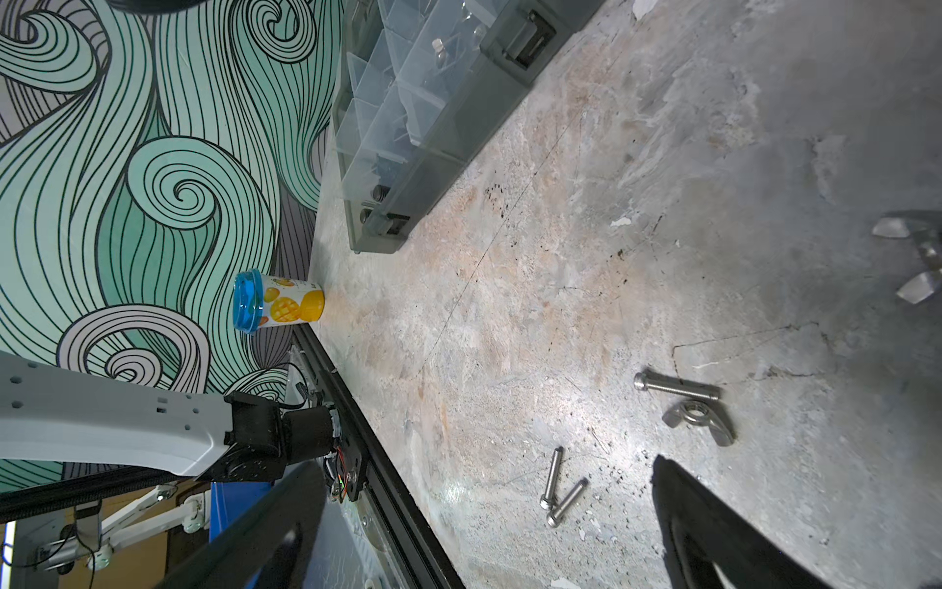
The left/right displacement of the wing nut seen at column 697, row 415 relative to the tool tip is 100 millimeters right.
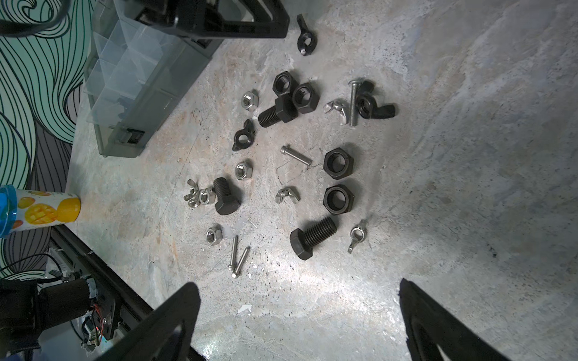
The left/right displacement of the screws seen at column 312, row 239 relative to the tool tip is 16 millimeters right.
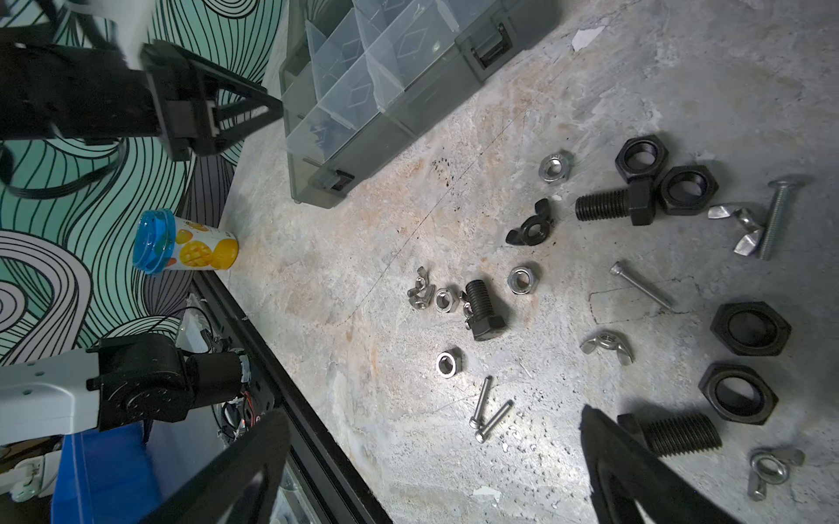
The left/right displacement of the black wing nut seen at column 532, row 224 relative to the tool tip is 72 millimeters right.
